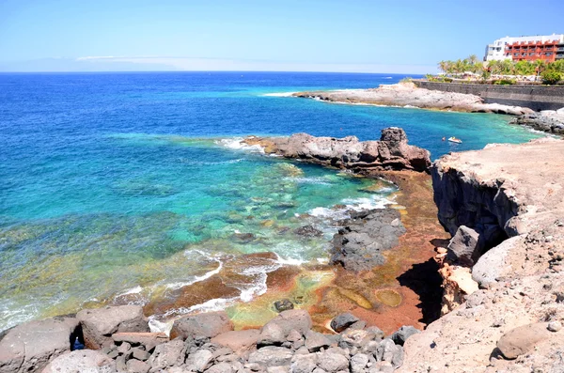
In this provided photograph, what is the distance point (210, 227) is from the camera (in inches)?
1209

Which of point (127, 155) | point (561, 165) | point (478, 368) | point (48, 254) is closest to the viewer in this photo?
point (478, 368)

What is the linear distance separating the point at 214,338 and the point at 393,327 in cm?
866

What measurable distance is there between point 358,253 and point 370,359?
12.3 metres

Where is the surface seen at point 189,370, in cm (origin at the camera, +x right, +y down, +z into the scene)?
(-338, 672, 1426)

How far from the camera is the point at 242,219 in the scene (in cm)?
3231

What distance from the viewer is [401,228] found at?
2936cm

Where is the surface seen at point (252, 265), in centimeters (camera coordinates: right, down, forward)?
(-192, 511, 2530)

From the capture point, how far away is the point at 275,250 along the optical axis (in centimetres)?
2727

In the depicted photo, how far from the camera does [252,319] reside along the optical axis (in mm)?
20062

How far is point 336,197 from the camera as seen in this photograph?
3781 cm

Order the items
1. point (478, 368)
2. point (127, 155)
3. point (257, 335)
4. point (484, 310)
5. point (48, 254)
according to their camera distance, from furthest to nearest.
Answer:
1. point (127, 155)
2. point (48, 254)
3. point (257, 335)
4. point (484, 310)
5. point (478, 368)

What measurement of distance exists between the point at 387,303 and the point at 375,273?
2996 millimetres

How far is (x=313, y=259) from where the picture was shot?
1024 inches

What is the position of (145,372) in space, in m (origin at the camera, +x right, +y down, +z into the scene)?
(-5.09, 6.93, 14.56)

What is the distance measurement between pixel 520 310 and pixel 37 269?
84.3 ft

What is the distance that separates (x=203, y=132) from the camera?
69.4 m

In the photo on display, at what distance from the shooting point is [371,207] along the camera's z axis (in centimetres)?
3516

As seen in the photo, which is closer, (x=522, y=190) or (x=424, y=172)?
(x=522, y=190)

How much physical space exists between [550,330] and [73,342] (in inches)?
703

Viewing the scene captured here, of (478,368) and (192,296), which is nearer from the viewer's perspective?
(478,368)

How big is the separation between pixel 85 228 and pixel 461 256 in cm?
2614

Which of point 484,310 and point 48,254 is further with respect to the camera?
point 48,254
